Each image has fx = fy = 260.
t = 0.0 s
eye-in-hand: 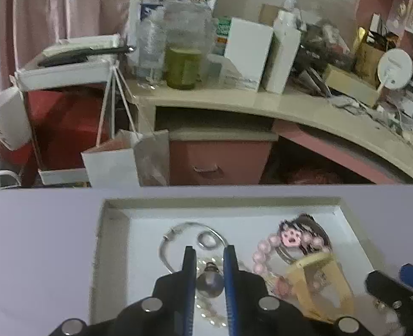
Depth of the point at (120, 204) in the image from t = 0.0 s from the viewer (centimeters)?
26
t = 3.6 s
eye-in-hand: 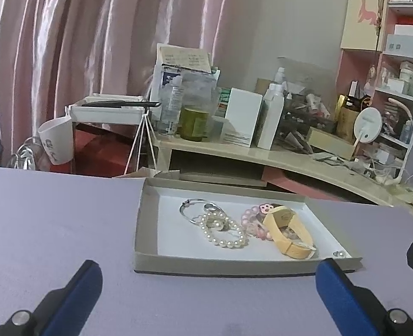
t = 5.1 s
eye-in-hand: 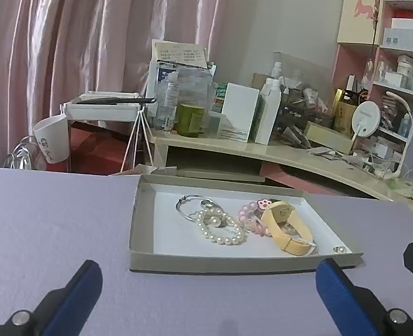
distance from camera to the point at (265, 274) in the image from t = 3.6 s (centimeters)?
27
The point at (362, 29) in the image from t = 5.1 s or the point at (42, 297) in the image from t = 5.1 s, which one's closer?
point at (42, 297) in the image from t = 5.1 s
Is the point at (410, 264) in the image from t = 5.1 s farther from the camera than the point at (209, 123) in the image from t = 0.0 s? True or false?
False
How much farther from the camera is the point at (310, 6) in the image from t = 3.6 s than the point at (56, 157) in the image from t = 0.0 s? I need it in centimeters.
52
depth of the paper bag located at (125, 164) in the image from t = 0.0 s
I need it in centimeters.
51
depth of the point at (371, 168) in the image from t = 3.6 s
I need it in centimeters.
93
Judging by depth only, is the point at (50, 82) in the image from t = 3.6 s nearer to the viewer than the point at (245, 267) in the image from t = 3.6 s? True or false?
False
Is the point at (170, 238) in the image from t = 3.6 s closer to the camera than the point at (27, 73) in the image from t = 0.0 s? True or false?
True
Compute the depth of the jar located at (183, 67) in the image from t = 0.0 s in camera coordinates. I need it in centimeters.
56
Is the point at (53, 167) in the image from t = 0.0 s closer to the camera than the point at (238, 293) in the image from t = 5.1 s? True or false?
False
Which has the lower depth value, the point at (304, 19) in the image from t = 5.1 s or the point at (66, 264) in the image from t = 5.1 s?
point at (66, 264) in the image from t = 5.1 s
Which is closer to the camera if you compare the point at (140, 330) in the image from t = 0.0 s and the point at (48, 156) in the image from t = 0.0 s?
point at (140, 330) in the image from t = 0.0 s
